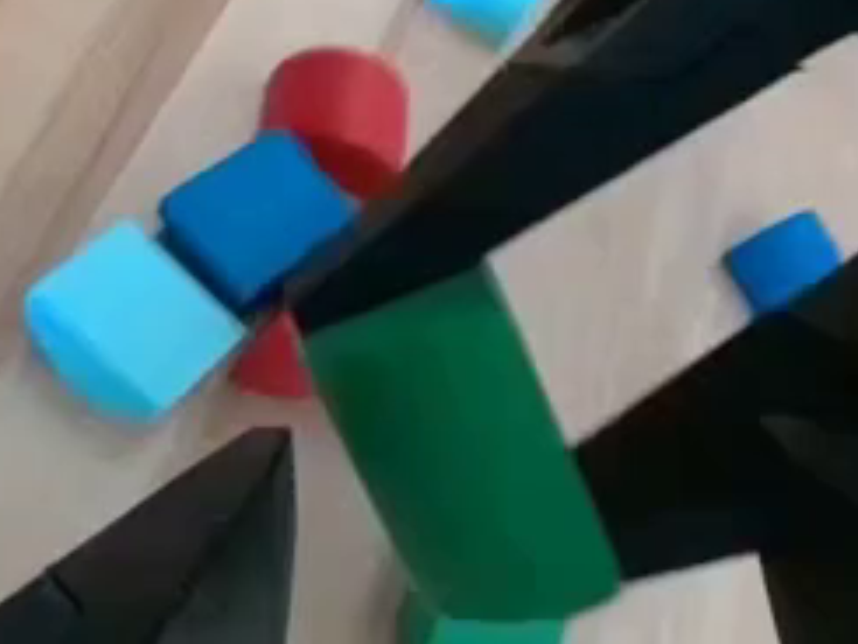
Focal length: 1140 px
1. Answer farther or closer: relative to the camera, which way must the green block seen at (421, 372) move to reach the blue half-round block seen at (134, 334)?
Farther.
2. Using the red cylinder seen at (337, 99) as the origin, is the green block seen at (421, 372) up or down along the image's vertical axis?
Down.
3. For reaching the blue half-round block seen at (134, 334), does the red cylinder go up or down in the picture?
Down.
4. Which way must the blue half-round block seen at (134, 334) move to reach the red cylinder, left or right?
Right.
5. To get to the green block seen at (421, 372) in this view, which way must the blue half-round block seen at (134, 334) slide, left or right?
Right.
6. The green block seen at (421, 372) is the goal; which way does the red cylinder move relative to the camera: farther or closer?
Closer.
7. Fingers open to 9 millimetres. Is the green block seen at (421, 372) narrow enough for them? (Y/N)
N.
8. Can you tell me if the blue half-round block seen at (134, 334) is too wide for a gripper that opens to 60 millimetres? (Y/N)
N.
